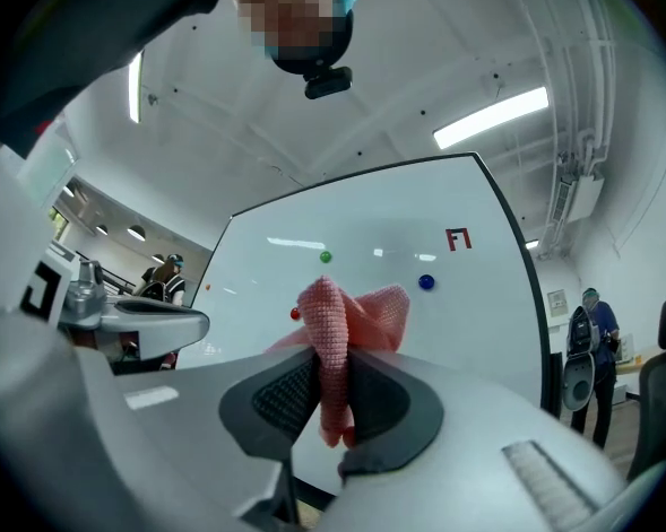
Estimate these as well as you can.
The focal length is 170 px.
Operator: Which of these is closer to the viewer: the cloth @ [333, 324] or the point at [223, 166]?
A. the cloth @ [333, 324]
B. the point at [223, 166]
Robot: A. the cloth @ [333, 324]
Operator: I need to know: is the point at [322, 175] over 2 meters from the camera?
A. No
B. Yes
Robot: B. Yes
Operator: Answer this for the image: the point at [269, 138] closer to the camera than the point at [432, 323]?
A. Yes
B. No
Robot: B. No
Operator: From the camera, how far is the point at [326, 159]?
A. 2.52 meters
B. 4.28 meters
Robot: A. 2.52 meters
